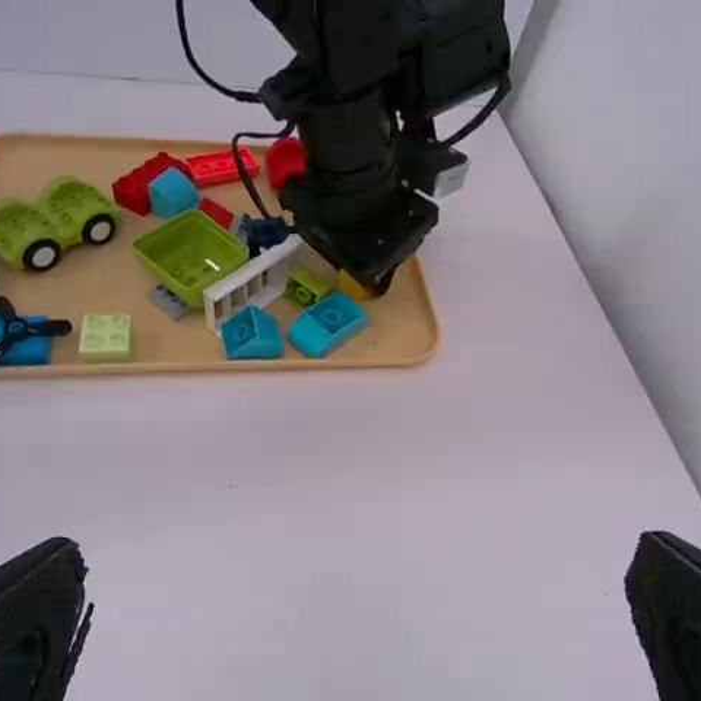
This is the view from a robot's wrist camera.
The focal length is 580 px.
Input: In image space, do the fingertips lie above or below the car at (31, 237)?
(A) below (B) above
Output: A
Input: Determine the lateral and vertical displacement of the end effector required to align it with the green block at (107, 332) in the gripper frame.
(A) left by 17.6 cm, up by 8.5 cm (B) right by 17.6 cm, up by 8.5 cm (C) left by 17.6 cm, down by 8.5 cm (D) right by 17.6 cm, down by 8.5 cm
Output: C
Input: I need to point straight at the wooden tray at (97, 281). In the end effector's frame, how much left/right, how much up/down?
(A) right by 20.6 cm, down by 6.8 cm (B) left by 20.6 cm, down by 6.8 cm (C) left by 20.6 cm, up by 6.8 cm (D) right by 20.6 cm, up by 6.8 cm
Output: B
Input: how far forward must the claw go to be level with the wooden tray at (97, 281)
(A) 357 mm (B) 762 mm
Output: A
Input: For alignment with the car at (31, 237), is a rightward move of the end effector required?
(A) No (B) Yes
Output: A
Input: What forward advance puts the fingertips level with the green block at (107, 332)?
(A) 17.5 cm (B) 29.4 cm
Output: B
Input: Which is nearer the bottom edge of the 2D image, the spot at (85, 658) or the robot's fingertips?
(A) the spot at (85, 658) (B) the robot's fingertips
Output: A
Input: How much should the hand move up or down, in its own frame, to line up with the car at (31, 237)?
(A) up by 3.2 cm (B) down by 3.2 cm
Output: B
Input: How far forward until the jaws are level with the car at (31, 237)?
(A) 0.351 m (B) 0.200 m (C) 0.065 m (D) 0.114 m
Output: A
